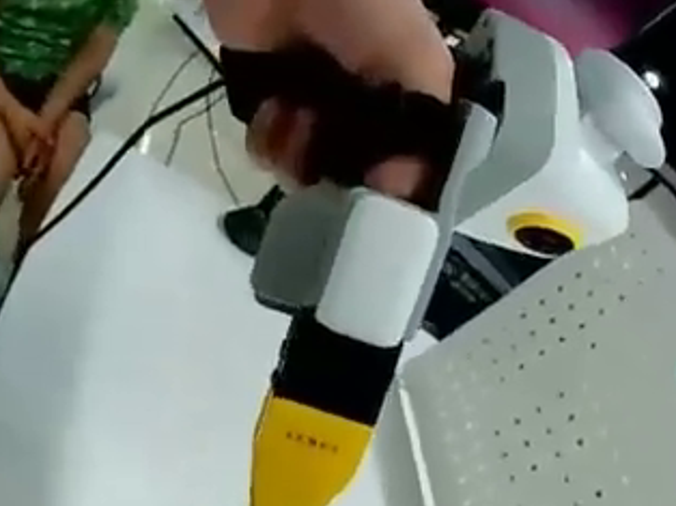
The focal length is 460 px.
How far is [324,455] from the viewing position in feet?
0.338

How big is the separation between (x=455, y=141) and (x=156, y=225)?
0.352 meters

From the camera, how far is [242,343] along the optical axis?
1.234 ft

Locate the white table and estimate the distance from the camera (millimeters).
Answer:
(119, 444), 225 millimeters

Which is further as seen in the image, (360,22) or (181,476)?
(181,476)

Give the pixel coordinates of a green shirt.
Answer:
(44,3)

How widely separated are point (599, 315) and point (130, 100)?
96.09 inches

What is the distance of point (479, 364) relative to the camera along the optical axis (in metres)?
0.473

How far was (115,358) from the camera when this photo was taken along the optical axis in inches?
10.50

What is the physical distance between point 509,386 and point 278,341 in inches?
9.43

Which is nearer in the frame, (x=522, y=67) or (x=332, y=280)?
(x=332, y=280)

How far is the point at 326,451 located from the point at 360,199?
0.196 ft

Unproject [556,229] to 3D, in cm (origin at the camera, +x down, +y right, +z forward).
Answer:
(-1.2, 7.3, 14.1)

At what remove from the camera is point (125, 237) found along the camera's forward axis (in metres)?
0.359

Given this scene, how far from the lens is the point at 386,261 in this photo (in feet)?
0.318

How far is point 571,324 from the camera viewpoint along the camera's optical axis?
419mm

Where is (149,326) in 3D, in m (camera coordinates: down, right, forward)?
(0.050, -0.137, 0.310)

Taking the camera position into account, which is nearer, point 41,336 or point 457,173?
point 457,173

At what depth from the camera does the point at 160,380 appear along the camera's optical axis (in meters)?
0.283
